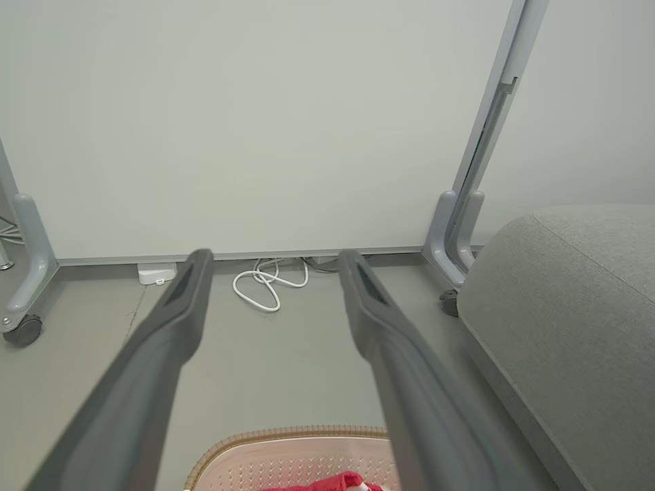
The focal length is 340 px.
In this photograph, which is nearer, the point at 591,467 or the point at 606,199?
the point at 591,467

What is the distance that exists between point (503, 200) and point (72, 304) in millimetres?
1081

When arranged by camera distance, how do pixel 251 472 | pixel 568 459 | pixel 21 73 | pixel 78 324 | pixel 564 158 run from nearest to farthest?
pixel 251 472 → pixel 568 459 → pixel 21 73 → pixel 78 324 → pixel 564 158

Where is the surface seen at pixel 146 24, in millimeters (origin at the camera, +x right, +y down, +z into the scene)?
(-301, -372, 510)

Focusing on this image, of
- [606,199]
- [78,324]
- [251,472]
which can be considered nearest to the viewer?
[251,472]

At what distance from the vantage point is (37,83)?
50.9 centimetres

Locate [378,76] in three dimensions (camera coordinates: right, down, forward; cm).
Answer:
(9.9, -33.2, 65.7)

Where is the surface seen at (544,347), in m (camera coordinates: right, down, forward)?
(0.291, 0.137, 0.482)

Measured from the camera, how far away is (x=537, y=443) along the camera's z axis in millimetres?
504

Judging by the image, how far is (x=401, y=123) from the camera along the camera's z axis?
725 millimetres

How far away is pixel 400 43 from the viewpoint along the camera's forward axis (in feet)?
2.08

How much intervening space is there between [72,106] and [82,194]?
0.584 ft

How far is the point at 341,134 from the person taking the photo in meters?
0.70

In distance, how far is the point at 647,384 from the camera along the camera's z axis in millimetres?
366

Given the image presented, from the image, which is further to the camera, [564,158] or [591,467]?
[564,158]

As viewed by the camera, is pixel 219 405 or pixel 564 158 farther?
pixel 564 158

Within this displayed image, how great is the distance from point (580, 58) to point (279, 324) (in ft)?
2.81

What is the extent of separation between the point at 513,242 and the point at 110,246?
0.80 m

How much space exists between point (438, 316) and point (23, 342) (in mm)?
890

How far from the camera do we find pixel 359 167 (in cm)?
75.9

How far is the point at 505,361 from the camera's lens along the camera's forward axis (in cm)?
54.7

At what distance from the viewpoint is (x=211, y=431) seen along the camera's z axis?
1.730ft

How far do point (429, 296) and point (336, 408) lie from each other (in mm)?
408
